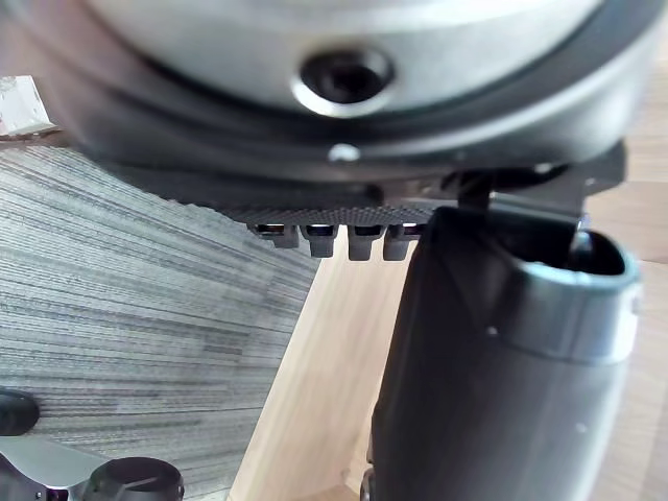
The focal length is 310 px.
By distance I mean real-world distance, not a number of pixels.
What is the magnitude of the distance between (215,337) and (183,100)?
655 millimetres

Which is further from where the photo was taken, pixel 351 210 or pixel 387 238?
pixel 387 238

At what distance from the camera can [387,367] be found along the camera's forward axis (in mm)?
67

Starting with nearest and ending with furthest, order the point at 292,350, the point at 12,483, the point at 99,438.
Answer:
the point at 12,483
the point at 99,438
the point at 292,350

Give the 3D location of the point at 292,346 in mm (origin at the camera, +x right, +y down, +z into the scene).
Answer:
(-132, 188, 768)

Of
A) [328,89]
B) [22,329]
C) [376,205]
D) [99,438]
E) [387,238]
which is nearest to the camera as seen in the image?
[328,89]

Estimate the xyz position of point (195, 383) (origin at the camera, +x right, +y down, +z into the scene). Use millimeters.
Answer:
(-299, 226, 625)

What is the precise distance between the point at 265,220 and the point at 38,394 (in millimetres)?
579

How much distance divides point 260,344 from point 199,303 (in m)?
0.187

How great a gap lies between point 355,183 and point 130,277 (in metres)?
0.564

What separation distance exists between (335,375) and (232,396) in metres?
0.268

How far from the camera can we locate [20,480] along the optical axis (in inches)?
10.18

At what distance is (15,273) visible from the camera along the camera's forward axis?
1.319ft

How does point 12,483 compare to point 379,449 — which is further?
point 12,483

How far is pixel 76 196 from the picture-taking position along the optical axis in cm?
43.1

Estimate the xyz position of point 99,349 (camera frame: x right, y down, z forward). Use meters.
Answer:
(-0.386, 0.124, 0.492)

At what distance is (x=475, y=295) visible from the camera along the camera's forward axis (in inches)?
1.85

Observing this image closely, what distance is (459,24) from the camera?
0.038m

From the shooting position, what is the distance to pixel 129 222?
0.484 meters

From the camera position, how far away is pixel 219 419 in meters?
0.686

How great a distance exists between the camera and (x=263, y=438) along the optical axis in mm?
739

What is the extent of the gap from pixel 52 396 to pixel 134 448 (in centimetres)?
17.8
